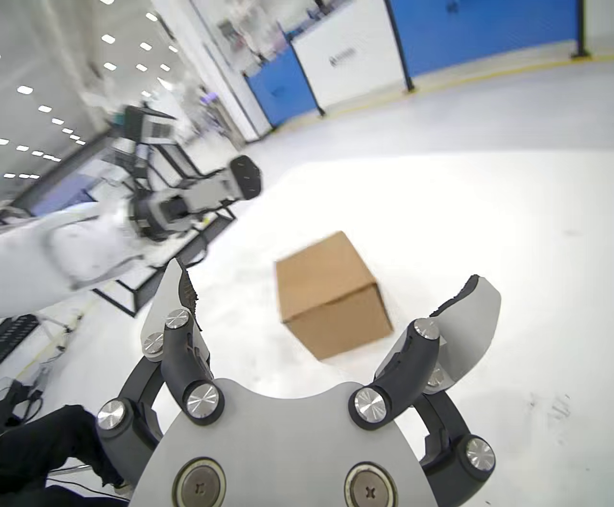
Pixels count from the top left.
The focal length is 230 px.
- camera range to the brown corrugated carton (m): 0.184
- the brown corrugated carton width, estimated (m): 0.082
